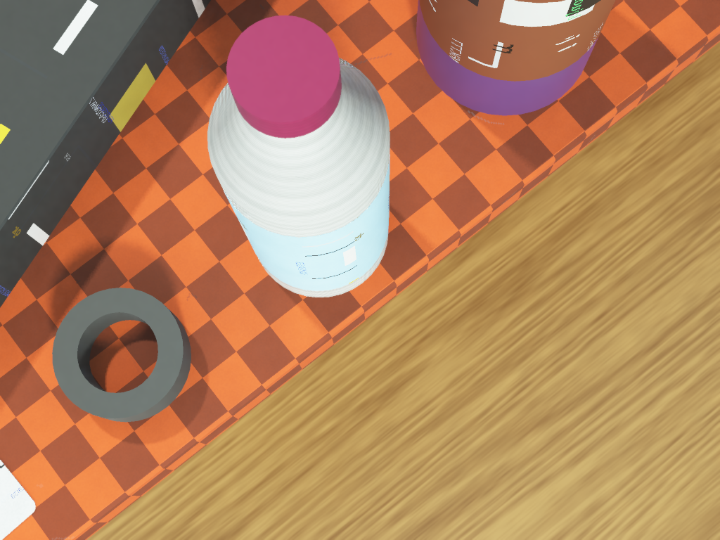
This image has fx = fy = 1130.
Question: Depth estimate for the bottle at (303, 157), please. Report lengths in meters.
Answer: 0.321

Question: distance camera the spot at pixel (308, 408)
Report lengths in meters.
Answer: 1.184

Question: What's the front-to-back distance from the spot at pixel (367, 145) to the spot at pixel (43, 209), relative to the camera, in meters?
Answer: 0.118

Question: How far away from the viewer does the spot at pixel (297, 95) sit, in meters?
Answer: 0.297

Question: Give the 3D distance separating the spot at pixel (517, 30) and the bottle at (303, 157). Report lengths in meters.
Answer: 0.116

